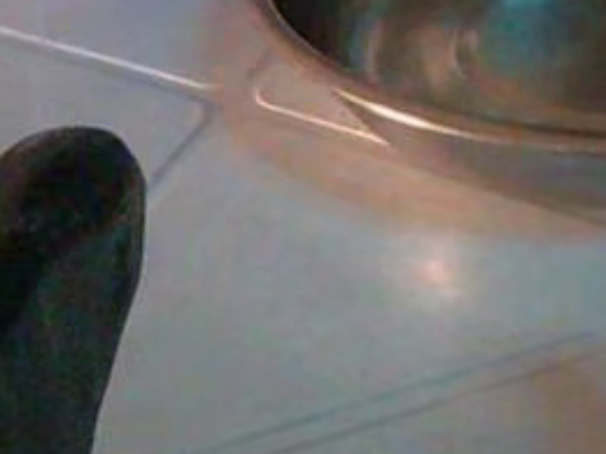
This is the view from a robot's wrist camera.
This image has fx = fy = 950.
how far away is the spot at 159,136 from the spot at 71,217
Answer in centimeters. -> Close to 12.1 centimeters.
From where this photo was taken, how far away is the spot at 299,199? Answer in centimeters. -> That's 17.9 centimeters.
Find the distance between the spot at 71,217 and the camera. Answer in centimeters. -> That's 8.3 centimeters.
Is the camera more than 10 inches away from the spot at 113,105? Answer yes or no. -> No.
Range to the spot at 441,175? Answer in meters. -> Its depth is about 0.176 meters.
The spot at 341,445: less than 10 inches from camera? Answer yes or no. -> Yes.
